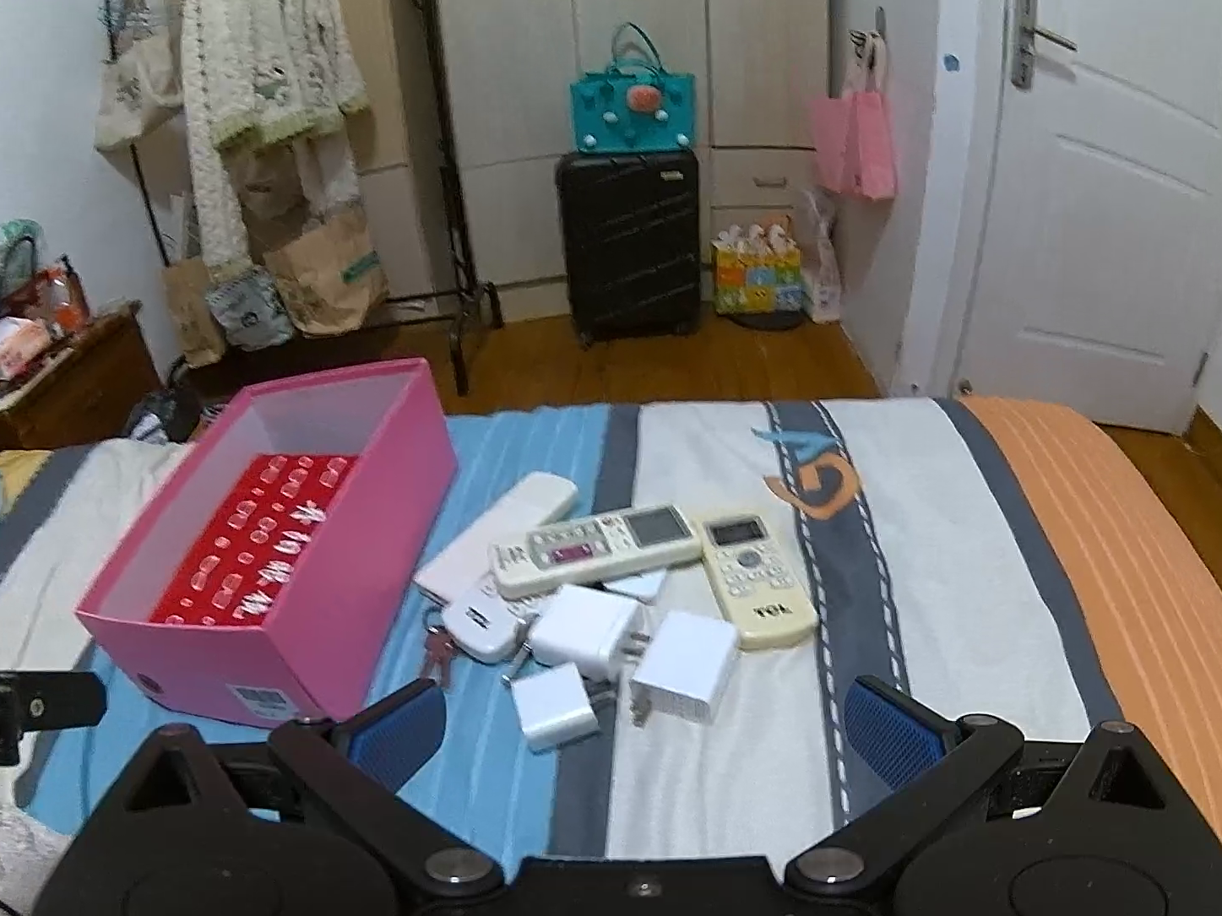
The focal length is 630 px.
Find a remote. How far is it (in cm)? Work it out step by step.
Location: (620, 542)
Endpoints: (491, 570), (693, 529)
Span in pixels = √((693 - 491)² + (570 - 529)²) = 206 px
Physical span ≈ 14.1 cm
Depth = focal length · physical span / span in pixels = 630 · 14.1 / 206 = 43.1 cm
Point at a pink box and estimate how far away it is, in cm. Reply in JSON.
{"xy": [315, 649], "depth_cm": 31.7}
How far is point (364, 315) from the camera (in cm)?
150.3
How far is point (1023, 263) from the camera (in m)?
1.125
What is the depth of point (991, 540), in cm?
43.2
